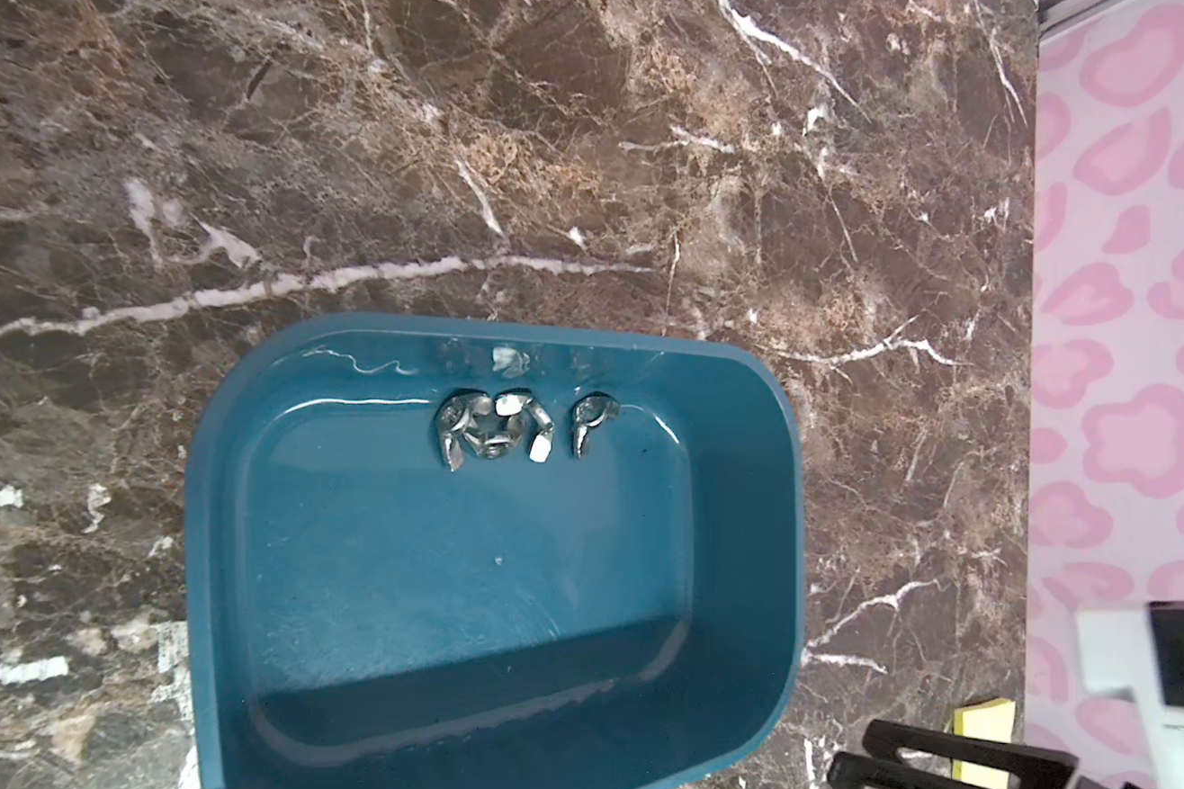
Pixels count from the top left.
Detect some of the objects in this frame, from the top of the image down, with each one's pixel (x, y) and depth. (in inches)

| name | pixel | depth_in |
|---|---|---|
| small shiny metal part | [593, 410] | 11.2 |
| small shiny metal part | [454, 416] | 9.9 |
| small shiny metal part | [490, 435] | 10.1 |

